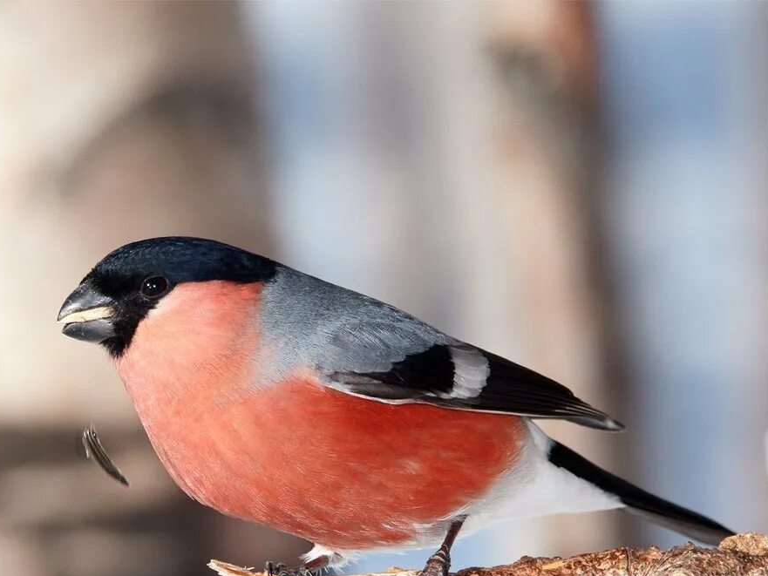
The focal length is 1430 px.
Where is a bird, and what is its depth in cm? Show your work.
Location: (339, 414)
Edge pixels: (62, 304), (716, 539)
Apparent size = sqrt((716 - 62)^2 + (539 - 304)^2) = 695 px
Actual size ≈ 15.0 cm
Depth = focal length * actual size / apparent size = 1430 * 15.0 / 695 = 30.9 cm
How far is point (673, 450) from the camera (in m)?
0.44
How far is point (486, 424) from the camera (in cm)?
32.1
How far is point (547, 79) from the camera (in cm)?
41.6
